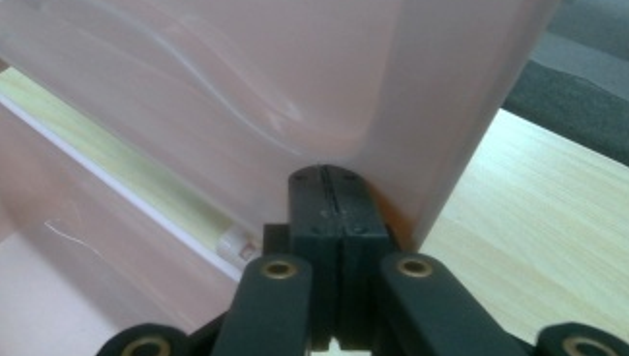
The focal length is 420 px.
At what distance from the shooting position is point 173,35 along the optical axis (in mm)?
154

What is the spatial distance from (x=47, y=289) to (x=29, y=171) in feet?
0.228

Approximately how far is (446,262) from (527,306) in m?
0.049

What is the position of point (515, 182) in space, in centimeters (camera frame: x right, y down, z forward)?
(13.8, 0.3, 29.9)

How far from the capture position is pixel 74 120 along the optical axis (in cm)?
31.1

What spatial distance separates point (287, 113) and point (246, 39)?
1.07 inches

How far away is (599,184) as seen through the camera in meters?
0.303

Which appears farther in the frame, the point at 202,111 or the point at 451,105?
the point at 202,111

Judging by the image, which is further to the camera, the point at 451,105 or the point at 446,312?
the point at 451,105

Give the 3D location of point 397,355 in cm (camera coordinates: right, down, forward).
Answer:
(1.3, 2.8, 6.8)

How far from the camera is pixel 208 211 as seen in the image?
0.892ft

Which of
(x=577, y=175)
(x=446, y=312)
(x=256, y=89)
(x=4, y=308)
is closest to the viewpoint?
(x=446, y=312)

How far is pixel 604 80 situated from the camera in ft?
4.498

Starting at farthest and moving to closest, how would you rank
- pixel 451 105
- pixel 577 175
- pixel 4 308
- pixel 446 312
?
1. pixel 577 175
2. pixel 4 308
3. pixel 451 105
4. pixel 446 312

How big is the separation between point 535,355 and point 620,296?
0.815 ft

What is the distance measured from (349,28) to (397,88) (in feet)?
0.075

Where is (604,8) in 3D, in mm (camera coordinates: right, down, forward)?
(1065, -625, 1613)

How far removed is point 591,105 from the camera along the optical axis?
130.2 centimetres

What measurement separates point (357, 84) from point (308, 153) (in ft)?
0.097

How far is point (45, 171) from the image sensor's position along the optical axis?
19.7 centimetres

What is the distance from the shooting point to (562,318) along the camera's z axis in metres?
0.245

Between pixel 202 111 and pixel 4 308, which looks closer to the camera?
pixel 202 111

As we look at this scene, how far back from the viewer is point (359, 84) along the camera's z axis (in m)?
0.106
